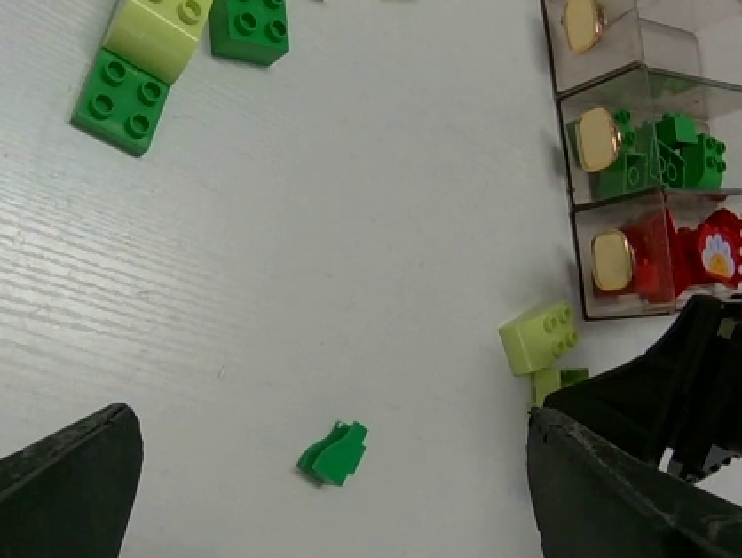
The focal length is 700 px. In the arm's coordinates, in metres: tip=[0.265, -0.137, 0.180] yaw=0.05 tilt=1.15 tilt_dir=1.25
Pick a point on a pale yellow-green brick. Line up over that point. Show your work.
Pale yellow-green brick: pixel (158, 22)
Spot straight below the gripper: (77, 427)
Error right in the picture ≈ 0.011 m
Error up in the picture ≈ 0.162 m
Picture right, in the arm's axes = (cos(yaw), sin(yaw)) = (cos(0.05), sin(0.05)) = (0.999, 0.050)
Picture up, in the arm's axes = (-sin(yaw), cos(yaw)) = (-0.050, 0.999)
Move = error right × picture right + error up × picture up = 0.011 × (0.999, 0.050) + 0.162 × (-0.050, 0.999) = (0.003, 0.162) m
Goal = tip + move = (0.265, -0.137) + (0.003, 0.162) = (0.268, 0.025) m
Length of the move = √(0.003² + 0.162²) = 0.162 m
Lined up already (within 0.02 m)? 0.162 ≥ 0.02, so no
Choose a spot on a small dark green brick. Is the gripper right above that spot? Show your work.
Small dark green brick: pixel (123, 98)
Spot straight below the gripper: (77, 427)
Error right in the picture ≈ 0.006 m
Error up in the picture ≈ 0.136 m
Picture right, in the arm's axes = (cos(yaw), sin(yaw)) = (cos(0.05), sin(0.05)) = (0.999, 0.050)
Picture up, in the arm's axes = (-sin(yaw), cos(yaw)) = (-0.050, 0.999)
Move = error right × picture right + error up × picture up = 0.006 × (0.999, 0.050) + 0.136 × (-0.050, 0.999) = (-0.001, 0.136) m
Goal = tip + move = (0.265, -0.137) + (-0.001, 0.136) = (0.264, -0.001) m
Length of the move = √((-0.001)² + 0.136²) = 0.136 m
Lined up (within 0.02 m)? 0.136 ≥ 0.02, so no
